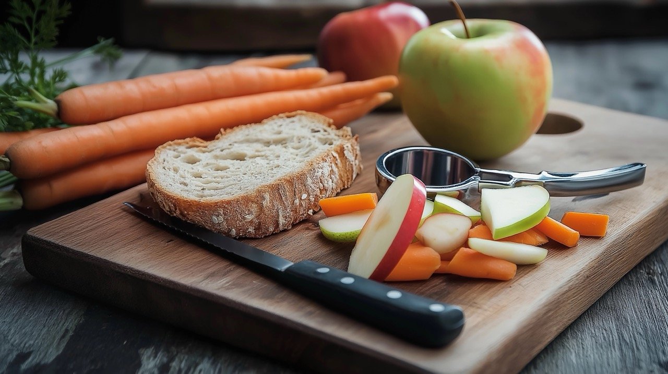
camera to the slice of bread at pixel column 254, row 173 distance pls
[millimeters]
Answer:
approximately 484 millimeters
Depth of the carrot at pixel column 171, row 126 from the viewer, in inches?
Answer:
approximately 21 inches
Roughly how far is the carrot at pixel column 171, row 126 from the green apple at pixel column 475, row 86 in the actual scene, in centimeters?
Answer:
approximately 17 centimeters
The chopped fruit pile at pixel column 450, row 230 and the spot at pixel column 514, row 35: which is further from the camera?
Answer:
the spot at pixel column 514, row 35
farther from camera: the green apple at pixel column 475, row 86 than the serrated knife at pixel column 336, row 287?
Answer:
yes
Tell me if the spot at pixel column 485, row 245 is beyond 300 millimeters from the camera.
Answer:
yes
